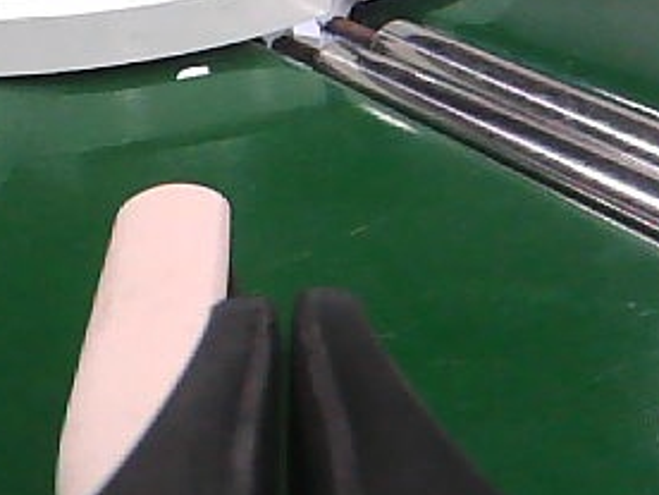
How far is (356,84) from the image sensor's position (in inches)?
24.25

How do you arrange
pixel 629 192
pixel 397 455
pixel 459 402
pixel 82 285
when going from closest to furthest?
pixel 397 455, pixel 459 402, pixel 82 285, pixel 629 192

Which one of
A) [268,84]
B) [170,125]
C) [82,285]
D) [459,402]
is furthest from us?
[268,84]

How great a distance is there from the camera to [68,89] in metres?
0.602

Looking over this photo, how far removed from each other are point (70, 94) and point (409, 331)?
0.258 meters

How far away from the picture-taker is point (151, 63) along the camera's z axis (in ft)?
2.075

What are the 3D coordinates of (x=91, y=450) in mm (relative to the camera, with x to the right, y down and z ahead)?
(-57, 49, 293)

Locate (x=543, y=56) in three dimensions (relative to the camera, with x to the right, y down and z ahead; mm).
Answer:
(118, -106, 650)

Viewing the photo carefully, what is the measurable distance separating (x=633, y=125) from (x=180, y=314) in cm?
30.6

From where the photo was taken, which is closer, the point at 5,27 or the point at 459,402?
the point at 459,402

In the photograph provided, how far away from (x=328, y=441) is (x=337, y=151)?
0.454m

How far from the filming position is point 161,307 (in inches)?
13.37

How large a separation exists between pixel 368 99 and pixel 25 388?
10.46 inches

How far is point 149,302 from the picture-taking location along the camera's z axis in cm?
34.2

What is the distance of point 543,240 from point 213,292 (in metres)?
0.173

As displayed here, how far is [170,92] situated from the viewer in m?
0.600

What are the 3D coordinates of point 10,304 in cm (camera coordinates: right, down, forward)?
(-11.8, 2.1, 44.1)

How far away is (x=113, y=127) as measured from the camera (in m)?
0.566

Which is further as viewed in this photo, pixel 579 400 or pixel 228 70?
pixel 228 70

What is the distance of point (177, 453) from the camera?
90mm

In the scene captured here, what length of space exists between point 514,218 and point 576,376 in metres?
0.102

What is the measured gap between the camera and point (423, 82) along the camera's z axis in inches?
24.13

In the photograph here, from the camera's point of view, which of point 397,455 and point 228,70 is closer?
point 397,455
